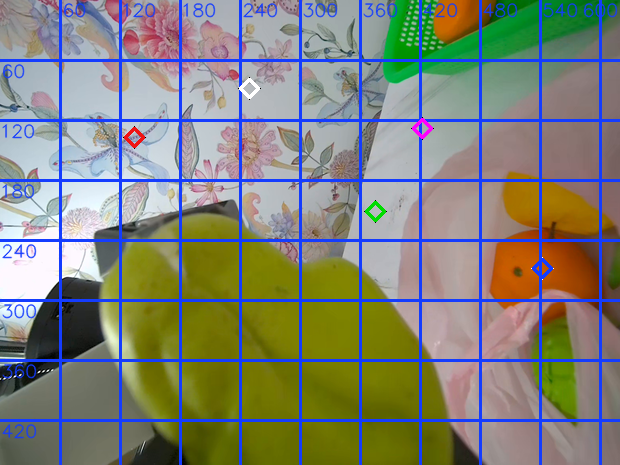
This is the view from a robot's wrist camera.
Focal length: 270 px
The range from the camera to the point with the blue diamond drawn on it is 0.22 meters.
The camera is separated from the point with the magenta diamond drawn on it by 0.45 meters.
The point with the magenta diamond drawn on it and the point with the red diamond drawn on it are 0.59 meters apart.
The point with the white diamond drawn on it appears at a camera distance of 0.59 meters.
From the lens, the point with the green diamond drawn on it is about 0.57 meters away.
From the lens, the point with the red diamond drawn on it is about 0.57 meters away.
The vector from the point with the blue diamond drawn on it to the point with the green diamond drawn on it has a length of 0.36 meters.
